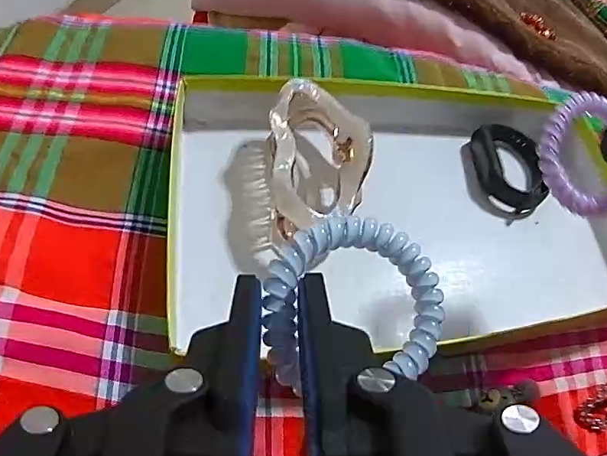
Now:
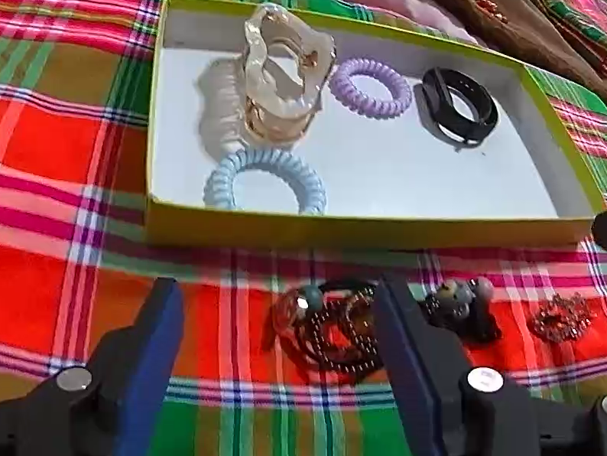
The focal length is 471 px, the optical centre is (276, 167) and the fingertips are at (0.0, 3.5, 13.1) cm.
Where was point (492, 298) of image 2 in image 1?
[538, 395]
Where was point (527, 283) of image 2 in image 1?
[577, 369]
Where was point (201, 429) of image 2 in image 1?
out of view
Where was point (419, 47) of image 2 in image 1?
[465, 105]
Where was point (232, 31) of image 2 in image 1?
[258, 109]
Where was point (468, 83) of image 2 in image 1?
[518, 138]
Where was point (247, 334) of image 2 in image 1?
out of view
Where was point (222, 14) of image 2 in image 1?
[247, 90]
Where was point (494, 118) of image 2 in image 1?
[547, 179]
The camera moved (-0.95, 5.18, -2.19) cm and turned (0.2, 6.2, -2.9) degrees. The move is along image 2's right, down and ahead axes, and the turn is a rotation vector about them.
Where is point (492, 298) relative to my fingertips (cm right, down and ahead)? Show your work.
Same point in image 1: (538, 395)
Lens distortion: too large to triangulate
Depth by eye: about 21.1 cm
Right of the camera: about 10.8 cm
Down from the camera: about 6.5 cm
From the fingertips = (right, down, depth) - fingertips = (10.8, 6.5, 21.1) - (0.0, 3.5, 13.1) = (10.8, 3.0, 8.0) cm
Between the fingers? no
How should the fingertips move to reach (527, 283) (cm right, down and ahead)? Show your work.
Same point in image 1: (577, 369)
Lens distortion: too large to triangulate
Depth by eye: about 24.0 cm
Right of the camera: about 14.5 cm
Down from the camera: about 6.7 cm
From the fingertips = (right, down, depth) - fingertips = (14.5, 6.7, 24.0) - (0.0, 3.5, 13.1) = (14.5, 3.2, 10.9) cm
Between the fingers? no
